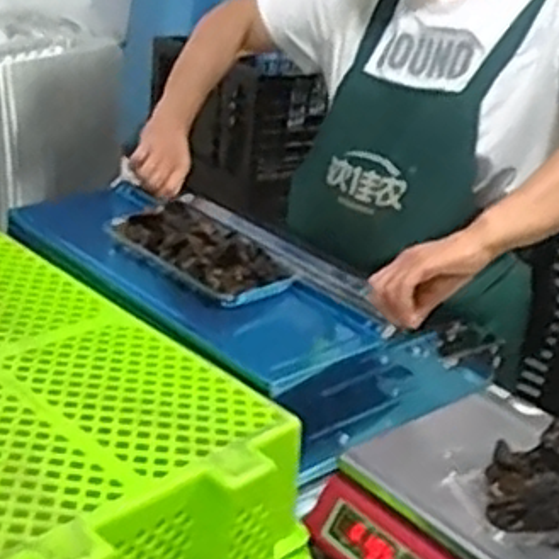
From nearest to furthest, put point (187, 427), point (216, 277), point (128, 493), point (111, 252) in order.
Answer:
1. point (128, 493)
2. point (187, 427)
3. point (216, 277)
4. point (111, 252)

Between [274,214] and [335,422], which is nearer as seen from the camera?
[335,422]

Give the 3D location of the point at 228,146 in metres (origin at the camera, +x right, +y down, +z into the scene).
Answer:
(-0.090, -0.229, 1.656)

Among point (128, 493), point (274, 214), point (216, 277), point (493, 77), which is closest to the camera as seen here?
point (128, 493)

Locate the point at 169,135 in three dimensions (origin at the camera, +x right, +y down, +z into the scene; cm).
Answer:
(-14.7, -19.1, 125.5)

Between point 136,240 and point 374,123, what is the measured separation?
16.45 inches

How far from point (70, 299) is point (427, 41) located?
2.046 feet

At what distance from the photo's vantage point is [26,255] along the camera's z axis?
3.494 feet

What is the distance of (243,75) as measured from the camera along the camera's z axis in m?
1.610

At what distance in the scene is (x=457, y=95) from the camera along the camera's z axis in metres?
1.289

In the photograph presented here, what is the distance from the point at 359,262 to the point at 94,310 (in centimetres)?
46.3

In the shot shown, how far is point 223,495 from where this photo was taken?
757 mm

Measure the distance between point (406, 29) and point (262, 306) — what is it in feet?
1.652

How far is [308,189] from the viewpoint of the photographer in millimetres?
1420

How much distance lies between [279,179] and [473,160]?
43.7 cm

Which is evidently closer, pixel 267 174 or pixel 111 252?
pixel 111 252

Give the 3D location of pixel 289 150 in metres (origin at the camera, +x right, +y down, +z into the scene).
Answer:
(0.015, -0.218, 1.631)

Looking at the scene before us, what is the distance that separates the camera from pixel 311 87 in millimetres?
1617

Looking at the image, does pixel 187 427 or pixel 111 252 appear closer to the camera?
pixel 187 427

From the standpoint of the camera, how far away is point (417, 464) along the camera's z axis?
3.015 feet

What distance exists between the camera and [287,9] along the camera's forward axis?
1.415 meters

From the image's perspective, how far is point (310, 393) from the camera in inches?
37.80

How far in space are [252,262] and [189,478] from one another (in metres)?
0.361
